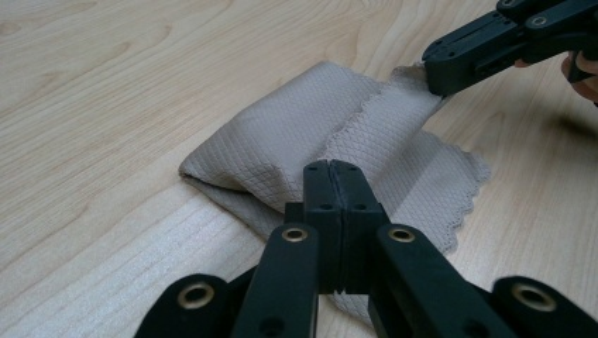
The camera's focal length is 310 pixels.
The spot at (521, 128) further away than the spot at (533, 202)? -> Yes
the spot at (117, 71) vs the spot at (3, 141), which is further away -> The spot at (117, 71)
Compute the depth of the spot at (65, 78) in camera coordinates. -> 7 in
